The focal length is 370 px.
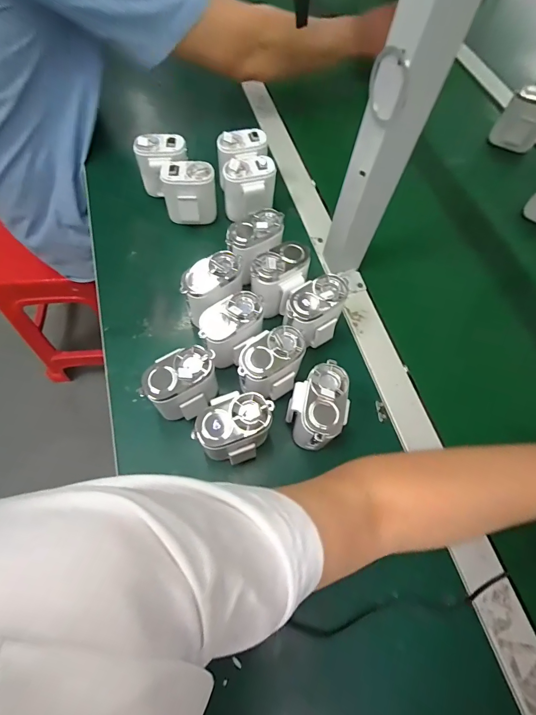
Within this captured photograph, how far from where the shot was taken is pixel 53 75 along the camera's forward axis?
0.468 m

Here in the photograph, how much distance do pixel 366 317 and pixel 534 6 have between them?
42.98 inches

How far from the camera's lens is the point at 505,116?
59.4cm

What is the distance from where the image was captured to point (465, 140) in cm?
65.5

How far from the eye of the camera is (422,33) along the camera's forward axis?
24.1 cm

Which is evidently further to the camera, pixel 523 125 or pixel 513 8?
pixel 513 8

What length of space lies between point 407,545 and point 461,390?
0.797 feet

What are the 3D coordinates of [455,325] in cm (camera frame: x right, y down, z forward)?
(23.8, -4.4, 48.4)

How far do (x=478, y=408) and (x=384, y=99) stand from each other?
1.176 feet

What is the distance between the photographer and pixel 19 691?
4.02 inches

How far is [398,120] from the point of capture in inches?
11.64

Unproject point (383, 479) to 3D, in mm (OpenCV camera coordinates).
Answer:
(89, 94, 302)

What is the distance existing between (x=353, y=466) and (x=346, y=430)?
3.72 inches

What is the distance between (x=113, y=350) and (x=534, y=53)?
4.364ft

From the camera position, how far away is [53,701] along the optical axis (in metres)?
0.108

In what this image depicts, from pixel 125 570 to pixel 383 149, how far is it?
0.354 metres

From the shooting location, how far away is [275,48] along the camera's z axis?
52.7 cm

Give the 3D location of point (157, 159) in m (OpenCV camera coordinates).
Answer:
(-0.148, -0.265, 0.468)

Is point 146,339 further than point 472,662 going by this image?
Yes

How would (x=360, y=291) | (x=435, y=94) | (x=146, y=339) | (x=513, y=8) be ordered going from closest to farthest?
(x=435, y=94) → (x=146, y=339) → (x=360, y=291) → (x=513, y=8)

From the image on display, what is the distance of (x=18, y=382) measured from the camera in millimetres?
1159

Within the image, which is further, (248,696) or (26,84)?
(26,84)

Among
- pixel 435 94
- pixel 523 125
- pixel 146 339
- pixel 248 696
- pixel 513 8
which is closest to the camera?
pixel 435 94
